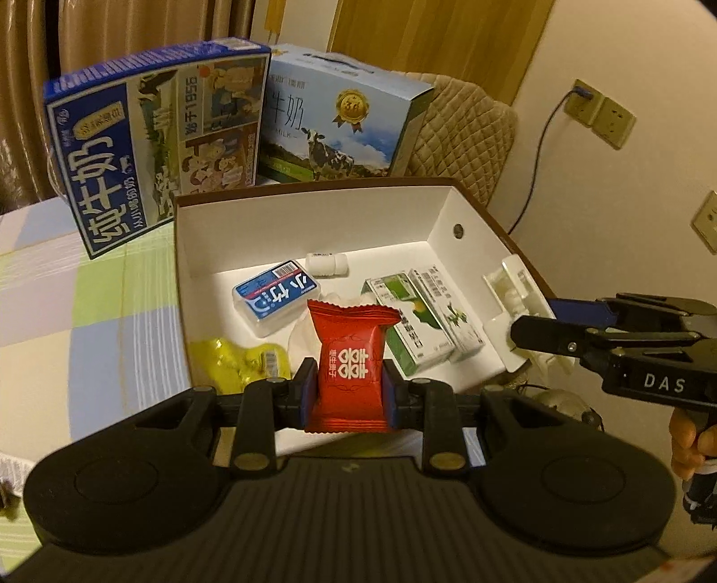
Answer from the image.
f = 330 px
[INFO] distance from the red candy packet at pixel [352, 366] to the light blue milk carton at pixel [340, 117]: 0.37 metres.
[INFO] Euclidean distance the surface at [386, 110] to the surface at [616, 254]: 0.59 metres.
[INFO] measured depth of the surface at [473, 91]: 0.58 metres.
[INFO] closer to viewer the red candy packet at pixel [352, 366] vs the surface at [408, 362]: The red candy packet at pixel [352, 366].
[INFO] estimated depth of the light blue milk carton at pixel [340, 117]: 0.40 metres.
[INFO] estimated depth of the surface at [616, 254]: 0.56 metres.
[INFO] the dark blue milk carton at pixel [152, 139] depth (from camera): 0.31 metres.
